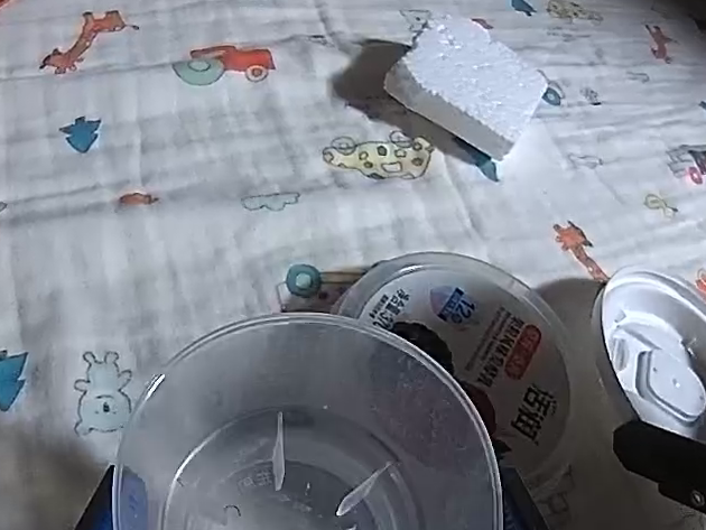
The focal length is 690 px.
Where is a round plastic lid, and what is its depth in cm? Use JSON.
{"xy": [479, 322], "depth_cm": 21.8}
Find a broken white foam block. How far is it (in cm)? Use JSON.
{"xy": [461, 78], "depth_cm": 27.8}
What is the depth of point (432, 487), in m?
0.118
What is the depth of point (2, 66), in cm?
25.8
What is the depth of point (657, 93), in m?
0.370
